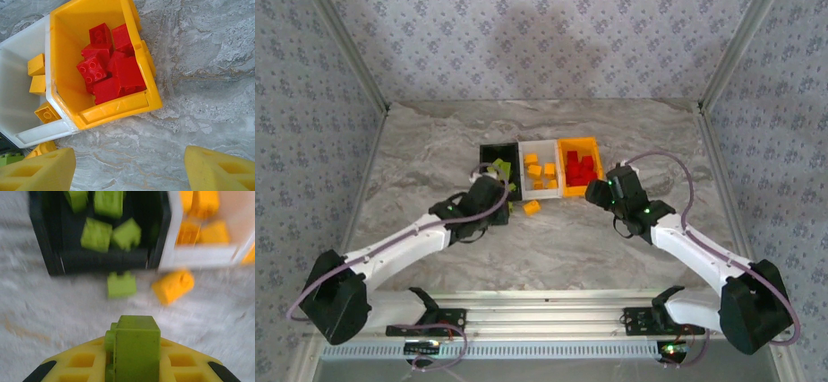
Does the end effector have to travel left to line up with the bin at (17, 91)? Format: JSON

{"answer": true}

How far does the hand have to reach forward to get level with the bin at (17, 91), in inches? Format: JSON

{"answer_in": 7.0}

